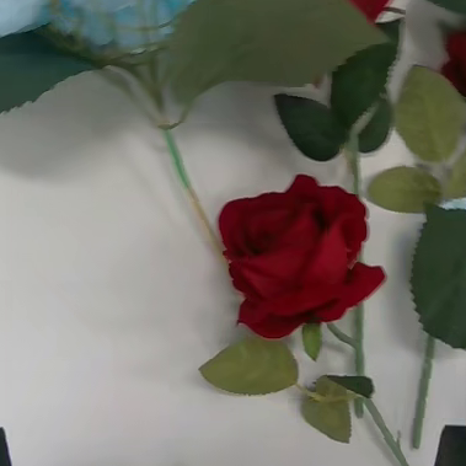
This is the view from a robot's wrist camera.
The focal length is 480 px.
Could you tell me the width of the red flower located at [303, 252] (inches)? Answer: Roughly 3.1 in
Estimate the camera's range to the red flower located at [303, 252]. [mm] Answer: Roughly 247 mm
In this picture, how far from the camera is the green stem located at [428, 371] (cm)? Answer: Roughly 34.8 cm
